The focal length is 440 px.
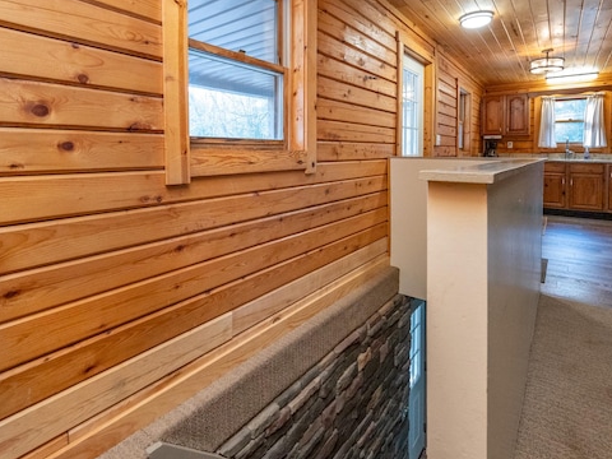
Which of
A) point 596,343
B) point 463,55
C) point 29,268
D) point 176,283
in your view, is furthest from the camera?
point 463,55

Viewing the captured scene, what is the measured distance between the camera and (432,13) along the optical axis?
4.08 meters

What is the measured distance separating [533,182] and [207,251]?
2223 millimetres

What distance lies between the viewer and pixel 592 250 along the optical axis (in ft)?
16.5

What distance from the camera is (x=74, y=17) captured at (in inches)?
52.8

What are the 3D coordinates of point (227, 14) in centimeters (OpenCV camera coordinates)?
(-38, -105, 214)

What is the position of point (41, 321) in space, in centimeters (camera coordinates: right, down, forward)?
(-81, 28, 131)

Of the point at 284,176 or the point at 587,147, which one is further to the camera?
the point at 587,147

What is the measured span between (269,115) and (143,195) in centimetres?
106

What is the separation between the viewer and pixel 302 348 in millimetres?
2427

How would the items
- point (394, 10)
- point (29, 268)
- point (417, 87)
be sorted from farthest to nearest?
1. point (417, 87)
2. point (394, 10)
3. point (29, 268)

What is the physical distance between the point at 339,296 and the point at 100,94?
2.02 m

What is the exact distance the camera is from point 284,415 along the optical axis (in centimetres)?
218

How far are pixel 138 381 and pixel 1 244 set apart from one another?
71 centimetres

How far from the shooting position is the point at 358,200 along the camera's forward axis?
3.27 m

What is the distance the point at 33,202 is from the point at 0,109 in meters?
0.27

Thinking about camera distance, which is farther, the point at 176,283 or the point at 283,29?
the point at 283,29

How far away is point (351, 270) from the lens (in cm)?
321

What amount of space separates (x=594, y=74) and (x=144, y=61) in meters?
7.77

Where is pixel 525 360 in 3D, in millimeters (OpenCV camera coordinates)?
(1199, 715, 2478)

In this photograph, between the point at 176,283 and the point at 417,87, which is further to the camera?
the point at 417,87

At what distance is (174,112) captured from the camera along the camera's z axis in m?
1.67

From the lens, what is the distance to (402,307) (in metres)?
3.74
